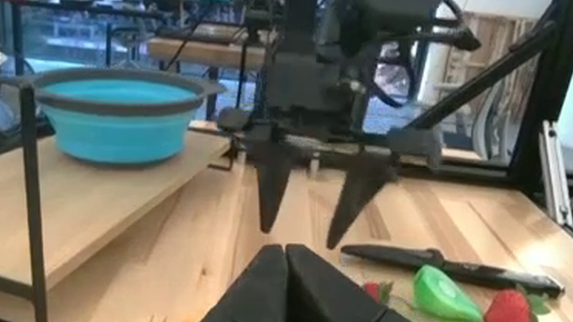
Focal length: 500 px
If you stretched a string from the spot at <324, 227> straight to the spot at <59, 28>, how long would it be (metres)? 3.537
Relative to the camera, is the spot at <324, 227> nearer than the spot at <242, 259>? (yes/no) no
At what distance from the camera does the spot at <305, 202> appear (metres)? 0.633
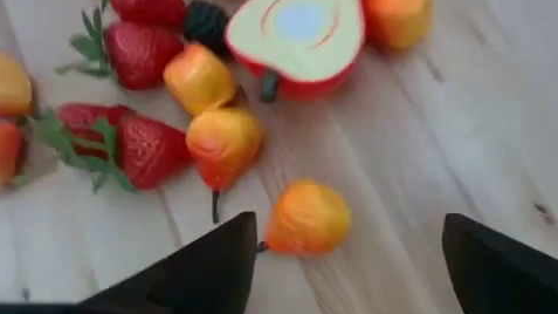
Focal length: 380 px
If you stretched a string from the spot at <119, 168> straight to the spot at <435, 83>, how long would it be (metres)? 0.141
Relative to the camera, is the spot at <280, 7> nearer than the spot at <98, 80>? (yes/no) yes
At what distance from the camera does the spot at <40, 260> appear (metres)? 0.187
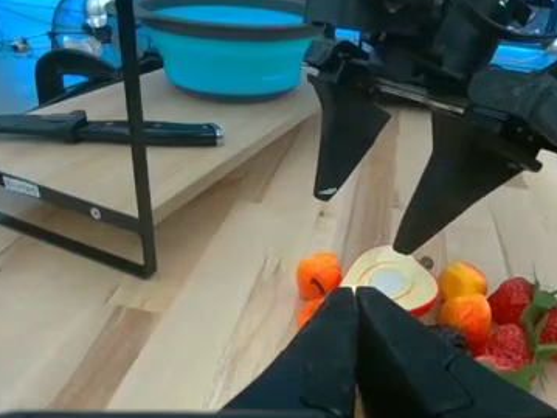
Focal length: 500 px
If you stretched a string from the spot at <419, 277> straight to the spot at <101, 353>, how long would it be (metres)? 0.191
Relative to the camera, is the spot at <239, 61> nearer than the spot at <419, 277>? (yes/no) no
At what distance from the camera does the spot at <283, 76> appear (metres)? 0.509
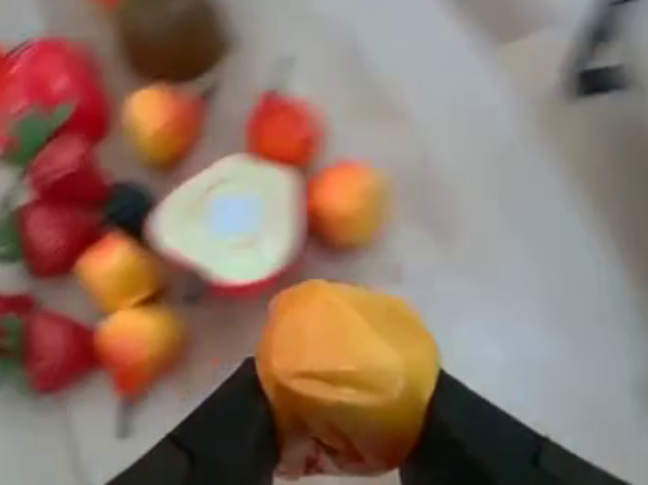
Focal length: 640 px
If you stretched a string from the spot at <409, 428> straight to the spot at <34, 426>, how long would it be (metres)? 0.202
Relative to the camera, is the spot at <226, 282> nearer than the spot at <431, 208>? (yes/no) yes
At what distance from the camera does the spot at <34, 426> appear (metres)? 0.240
